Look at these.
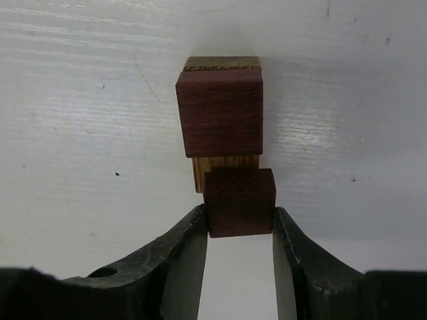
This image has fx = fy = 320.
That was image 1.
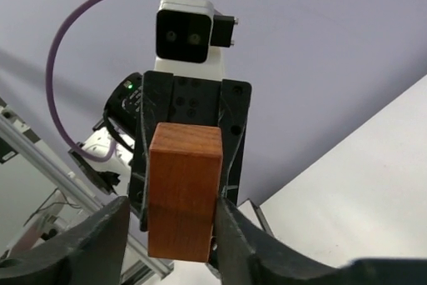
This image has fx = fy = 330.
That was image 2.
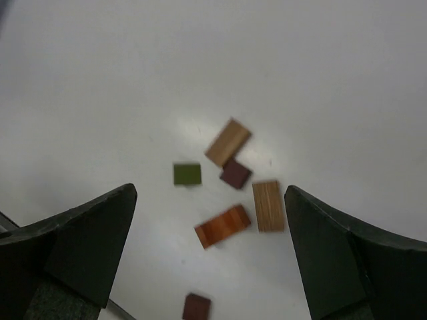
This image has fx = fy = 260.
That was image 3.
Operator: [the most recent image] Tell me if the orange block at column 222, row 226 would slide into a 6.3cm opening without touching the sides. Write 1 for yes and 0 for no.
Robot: 1
